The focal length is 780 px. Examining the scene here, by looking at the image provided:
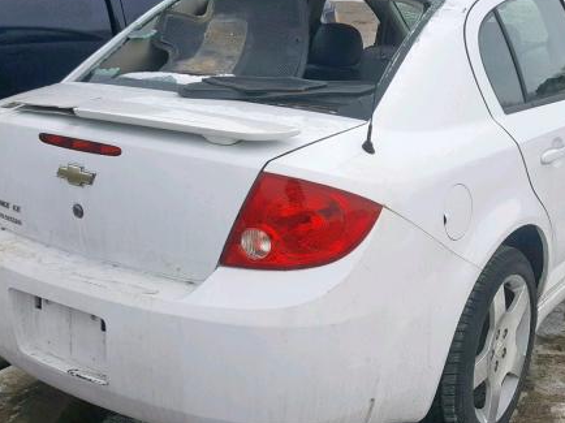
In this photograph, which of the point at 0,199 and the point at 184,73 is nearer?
the point at 0,199

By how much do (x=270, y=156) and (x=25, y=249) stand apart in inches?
33.5

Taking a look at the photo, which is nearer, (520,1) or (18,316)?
(18,316)

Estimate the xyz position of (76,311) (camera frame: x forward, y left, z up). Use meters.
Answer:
(2.18, 0.56, -0.27)

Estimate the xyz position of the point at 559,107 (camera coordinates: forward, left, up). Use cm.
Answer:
(285, -103, 39)

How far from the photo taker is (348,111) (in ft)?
7.55

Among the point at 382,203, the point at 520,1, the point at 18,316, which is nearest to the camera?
the point at 382,203

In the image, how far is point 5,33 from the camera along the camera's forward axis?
166 inches

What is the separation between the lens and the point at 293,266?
196cm

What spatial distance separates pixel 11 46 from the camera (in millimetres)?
4264

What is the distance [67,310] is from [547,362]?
194 centimetres

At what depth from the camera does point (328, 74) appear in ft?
9.83

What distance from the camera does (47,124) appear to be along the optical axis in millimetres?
2338

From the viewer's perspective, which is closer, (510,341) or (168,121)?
(168,121)

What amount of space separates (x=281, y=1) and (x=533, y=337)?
154 cm

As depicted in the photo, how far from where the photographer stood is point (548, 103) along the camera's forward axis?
2820 millimetres

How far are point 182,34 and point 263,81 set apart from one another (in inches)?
26.4

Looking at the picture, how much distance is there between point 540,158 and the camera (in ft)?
8.55

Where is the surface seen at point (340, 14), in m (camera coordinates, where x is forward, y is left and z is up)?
(4.87, -0.36, 1.23)

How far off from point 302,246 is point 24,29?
9.65 ft

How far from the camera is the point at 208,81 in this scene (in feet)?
8.71

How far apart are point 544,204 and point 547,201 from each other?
0.09ft

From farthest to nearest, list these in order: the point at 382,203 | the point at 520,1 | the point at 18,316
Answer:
the point at 520,1 > the point at 18,316 > the point at 382,203
